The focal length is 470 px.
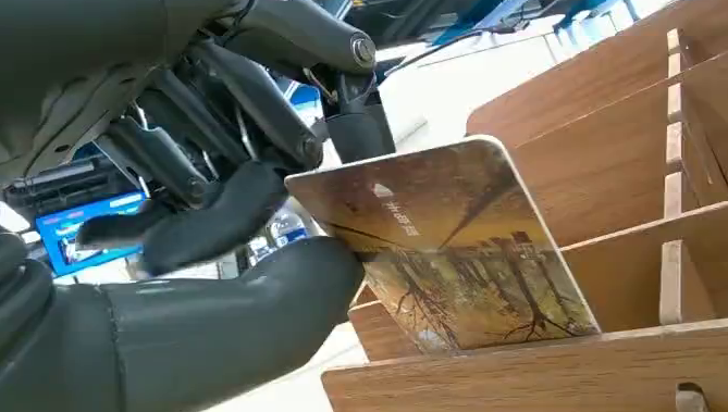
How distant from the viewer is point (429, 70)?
0.47 m

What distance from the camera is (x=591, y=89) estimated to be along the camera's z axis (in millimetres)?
210

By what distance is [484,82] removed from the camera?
496mm

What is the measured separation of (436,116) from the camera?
0.47 m

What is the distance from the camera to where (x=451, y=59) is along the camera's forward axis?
1.593ft

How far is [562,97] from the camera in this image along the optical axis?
217 mm

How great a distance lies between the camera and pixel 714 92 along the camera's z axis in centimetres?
15.0
